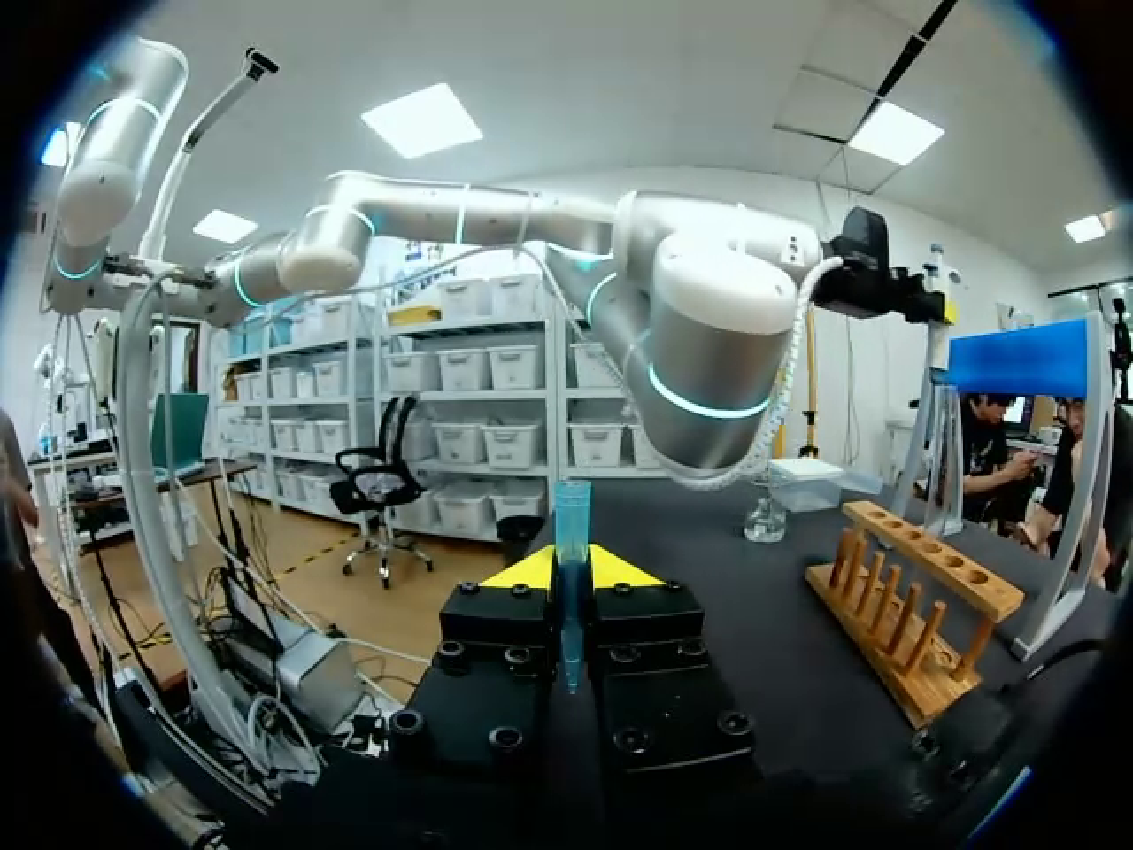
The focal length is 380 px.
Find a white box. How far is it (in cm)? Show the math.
Location: (517, 363)
Edge pixels: (490, 369), (541, 365)
Span in pixels = √((541 - 490)² + (369 - 365)²) = 51 px
Actual span ≈ 29.0 cm
Distance = focal length · actual span / span in pixels = 380 · 29.0 / 51 = 216.1 cm
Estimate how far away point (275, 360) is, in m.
2.613
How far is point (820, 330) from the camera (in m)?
2.151
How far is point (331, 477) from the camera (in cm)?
238.9
